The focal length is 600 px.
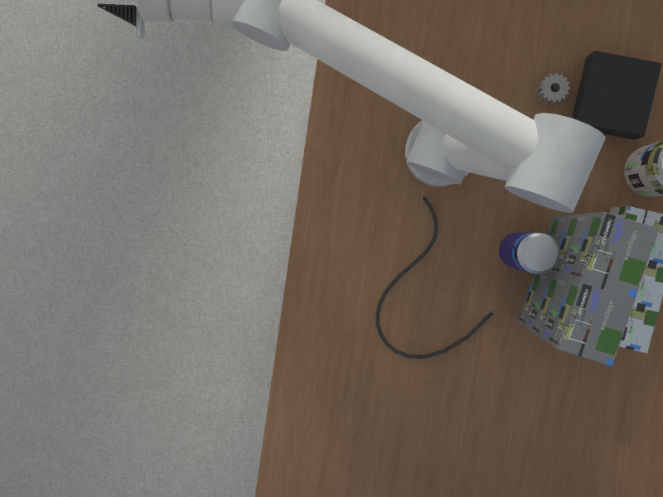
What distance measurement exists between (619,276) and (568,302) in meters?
0.064

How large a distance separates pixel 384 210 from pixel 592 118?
0.321 metres

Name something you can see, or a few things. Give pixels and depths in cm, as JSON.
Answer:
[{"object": "can", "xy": [529, 252], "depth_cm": 76.9}, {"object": "box", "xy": [617, 94], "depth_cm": 84.7}, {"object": "gear", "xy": [557, 84], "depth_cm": 87.2}]

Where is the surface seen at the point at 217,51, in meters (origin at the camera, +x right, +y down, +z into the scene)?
(-0.293, -0.507, 1.552)

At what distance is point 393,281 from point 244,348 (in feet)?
2.488

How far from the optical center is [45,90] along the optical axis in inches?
62.79

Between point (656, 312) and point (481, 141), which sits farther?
point (656, 312)

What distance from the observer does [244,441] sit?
157.7cm

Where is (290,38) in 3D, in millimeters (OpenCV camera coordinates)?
(-50, -256, 735)

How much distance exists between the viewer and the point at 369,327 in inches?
36.40

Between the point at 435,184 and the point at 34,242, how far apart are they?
3.931 feet

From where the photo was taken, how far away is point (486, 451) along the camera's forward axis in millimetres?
915

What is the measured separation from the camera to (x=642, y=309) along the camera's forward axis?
2.707ft

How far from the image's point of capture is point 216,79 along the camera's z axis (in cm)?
155.4

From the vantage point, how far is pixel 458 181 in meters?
0.800

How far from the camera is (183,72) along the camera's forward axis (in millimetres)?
1561

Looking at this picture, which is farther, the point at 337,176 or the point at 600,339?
the point at 337,176

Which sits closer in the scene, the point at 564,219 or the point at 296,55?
the point at 564,219
